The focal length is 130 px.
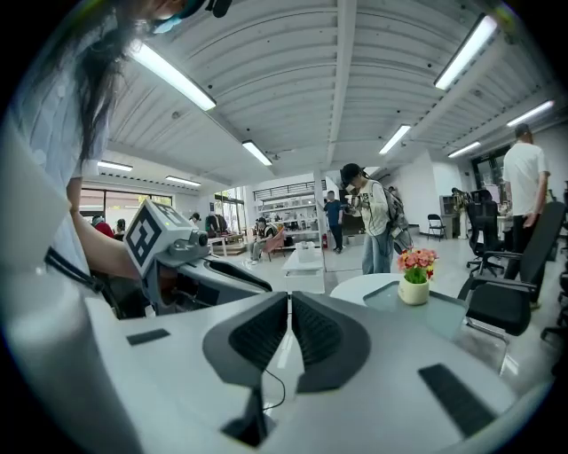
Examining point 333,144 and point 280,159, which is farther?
point 280,159

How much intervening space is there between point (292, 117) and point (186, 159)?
103.88 inches

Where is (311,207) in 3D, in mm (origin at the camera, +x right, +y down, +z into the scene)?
(698, -574, 4172)

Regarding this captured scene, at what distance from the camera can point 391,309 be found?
1.118ft

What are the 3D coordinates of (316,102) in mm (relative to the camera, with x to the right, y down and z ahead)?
(444, -1995, 1696)

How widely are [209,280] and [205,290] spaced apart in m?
0.01

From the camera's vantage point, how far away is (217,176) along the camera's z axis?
3.91m

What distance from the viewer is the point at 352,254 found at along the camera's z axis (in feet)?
10.11

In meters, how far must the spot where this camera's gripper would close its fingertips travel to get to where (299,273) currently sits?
1.69

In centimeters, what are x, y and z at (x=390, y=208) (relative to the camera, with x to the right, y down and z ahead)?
(96.9, -15.6, 109.1)

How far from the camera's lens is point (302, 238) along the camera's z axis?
4.17 metres

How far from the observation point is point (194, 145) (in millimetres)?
2222

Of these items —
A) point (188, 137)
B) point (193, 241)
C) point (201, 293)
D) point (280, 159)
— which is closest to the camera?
point (201, 293)

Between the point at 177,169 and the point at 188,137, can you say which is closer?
the point at 188,137

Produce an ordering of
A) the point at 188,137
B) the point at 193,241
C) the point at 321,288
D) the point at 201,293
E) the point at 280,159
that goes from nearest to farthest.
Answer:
1. the point at 201,293
2. the point at 193,241
3. the point at 321,288
4. the point at 188,137
5. the point at 280,159

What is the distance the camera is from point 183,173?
3146 millimetres

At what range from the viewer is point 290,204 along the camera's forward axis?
4280 millimetres

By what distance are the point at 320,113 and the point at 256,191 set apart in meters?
3.42

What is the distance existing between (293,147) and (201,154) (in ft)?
7.41

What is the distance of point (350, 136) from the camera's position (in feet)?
8.81

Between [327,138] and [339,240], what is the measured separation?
8.672 ft

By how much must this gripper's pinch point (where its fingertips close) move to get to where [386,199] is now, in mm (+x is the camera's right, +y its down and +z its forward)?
(927, -292, 985)

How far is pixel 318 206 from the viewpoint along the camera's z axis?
13.303 ft

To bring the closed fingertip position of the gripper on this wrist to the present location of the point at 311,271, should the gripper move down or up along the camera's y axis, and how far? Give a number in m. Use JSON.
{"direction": "down", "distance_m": 0.551}

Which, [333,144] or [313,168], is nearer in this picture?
[333,144]

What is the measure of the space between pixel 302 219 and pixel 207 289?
13.324 ft

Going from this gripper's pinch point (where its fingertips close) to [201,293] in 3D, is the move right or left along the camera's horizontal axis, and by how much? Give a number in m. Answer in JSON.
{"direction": "left", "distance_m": 0.075}
